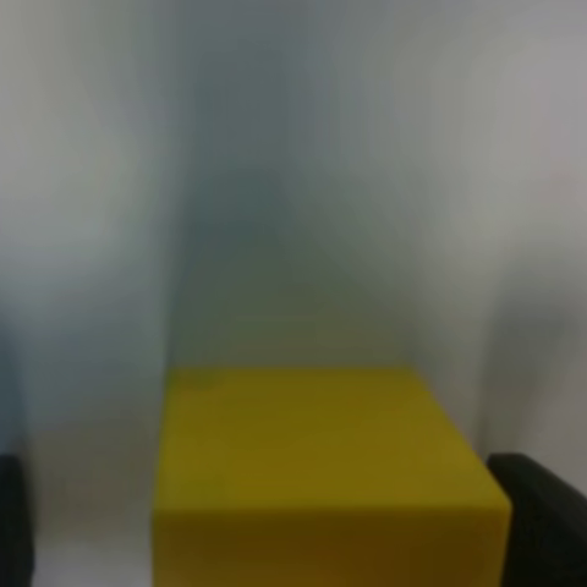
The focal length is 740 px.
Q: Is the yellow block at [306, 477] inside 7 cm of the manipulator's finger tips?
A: yep
